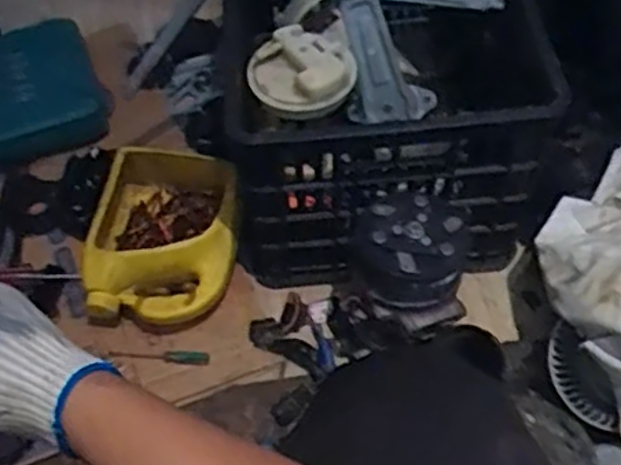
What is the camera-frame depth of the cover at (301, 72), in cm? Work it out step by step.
Opposite edges: (245, 72), (357, 72)
True span across the view ≈ 12.2 cm
Span in pixels = 357 − 245 = 112 px
Focal length ≈ 780 px
Distance from the camera = focal length × true span ÷ span in pixels = 780 × 12.2 ÷ 112 = 85.0 cm
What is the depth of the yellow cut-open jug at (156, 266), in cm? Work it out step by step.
Opposite edges: (158, 148), (158, 326)
True span across the view ≈ 21.6 cm
Span in pixels = 326 − 148 = 178 px
Distance from the camera = focal length × true span ÷ span in pixels = 780 × 21.6 ÷ 178 = 94.7 cm
